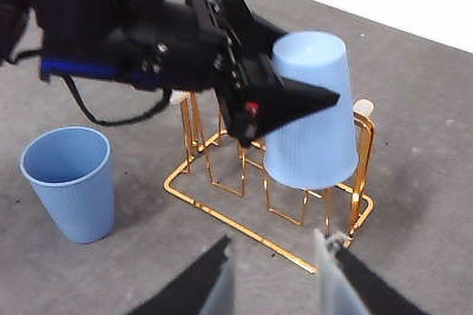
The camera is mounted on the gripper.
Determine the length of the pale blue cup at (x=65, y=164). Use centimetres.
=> 11.8
